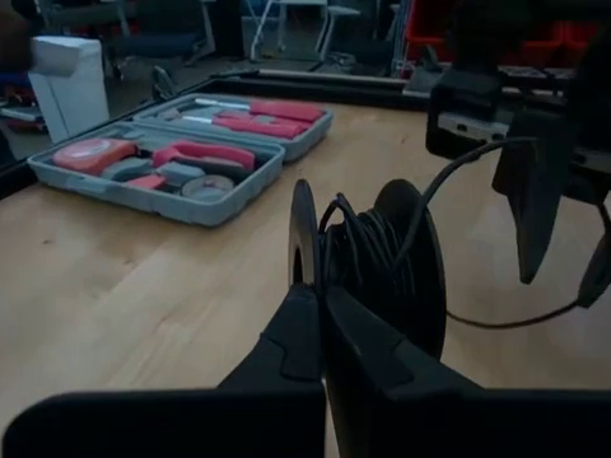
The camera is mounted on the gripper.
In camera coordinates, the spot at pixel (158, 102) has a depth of 52.1 cm.
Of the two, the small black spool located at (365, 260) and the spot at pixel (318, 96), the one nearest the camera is the small black spool located at (365, 260).
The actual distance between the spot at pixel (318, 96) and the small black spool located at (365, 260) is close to 50.2 cm.
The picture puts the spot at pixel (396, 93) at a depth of 56.4 cm.
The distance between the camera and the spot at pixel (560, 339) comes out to 22.0 cm.
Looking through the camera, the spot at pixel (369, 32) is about 296.6 cm away.
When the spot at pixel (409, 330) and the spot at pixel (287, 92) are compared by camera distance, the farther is the spot at pixel (287, 92).
